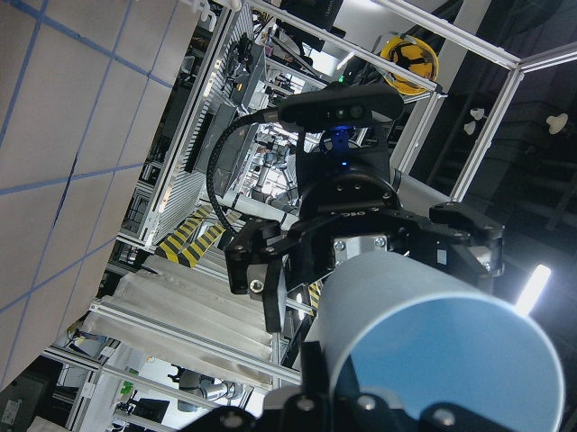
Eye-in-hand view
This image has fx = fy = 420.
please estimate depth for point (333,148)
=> ~0.314 m
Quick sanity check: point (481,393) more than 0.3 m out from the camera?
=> No
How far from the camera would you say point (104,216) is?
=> ~1.092 m
